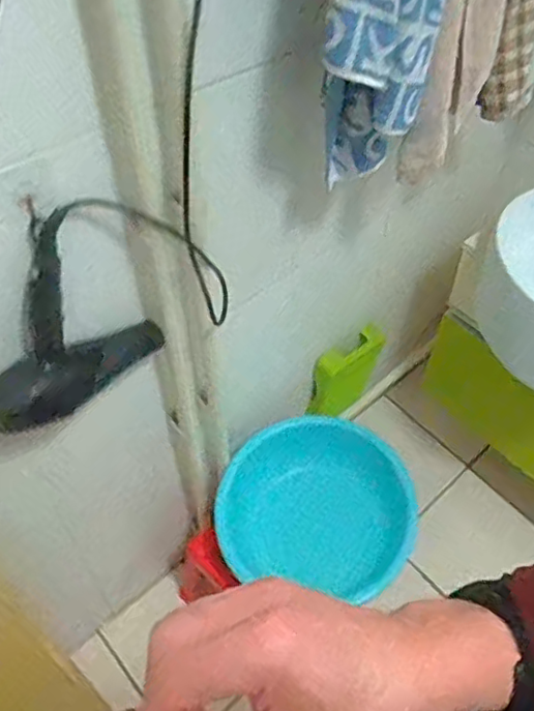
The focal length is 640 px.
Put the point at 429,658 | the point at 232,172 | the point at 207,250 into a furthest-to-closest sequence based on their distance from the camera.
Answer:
1. the point at 207,250
2. the point at 232,172
3. the point at 429,658

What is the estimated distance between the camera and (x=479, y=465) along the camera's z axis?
160.6 cm

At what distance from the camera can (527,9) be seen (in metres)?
0.738

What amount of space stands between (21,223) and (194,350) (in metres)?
0.401

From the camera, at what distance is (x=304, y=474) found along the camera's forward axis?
1268mm

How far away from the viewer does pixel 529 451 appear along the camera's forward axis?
1468mm

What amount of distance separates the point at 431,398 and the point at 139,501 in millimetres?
739

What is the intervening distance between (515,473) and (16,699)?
46.53 inches

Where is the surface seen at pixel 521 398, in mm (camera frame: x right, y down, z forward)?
(560, 95, 1386)

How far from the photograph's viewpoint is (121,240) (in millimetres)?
803

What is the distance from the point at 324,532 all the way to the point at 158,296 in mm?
597

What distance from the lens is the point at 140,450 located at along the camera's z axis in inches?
62.41

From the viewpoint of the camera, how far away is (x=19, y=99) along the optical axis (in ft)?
1.980

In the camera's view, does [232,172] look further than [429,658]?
Yes

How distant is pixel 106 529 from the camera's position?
152.0cm

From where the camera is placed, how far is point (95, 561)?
1.487 metres

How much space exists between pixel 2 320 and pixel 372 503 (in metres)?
0.811

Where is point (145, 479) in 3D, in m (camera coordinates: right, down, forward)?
(-0.284, 0.292, 1.585)

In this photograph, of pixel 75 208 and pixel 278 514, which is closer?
pixel 75 208

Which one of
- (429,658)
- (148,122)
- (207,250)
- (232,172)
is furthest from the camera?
(207,250)

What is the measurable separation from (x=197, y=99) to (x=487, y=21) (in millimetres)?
548

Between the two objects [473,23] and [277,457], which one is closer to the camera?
[473,23]

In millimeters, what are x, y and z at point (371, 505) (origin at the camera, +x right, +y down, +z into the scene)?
(206, 293, 1276)
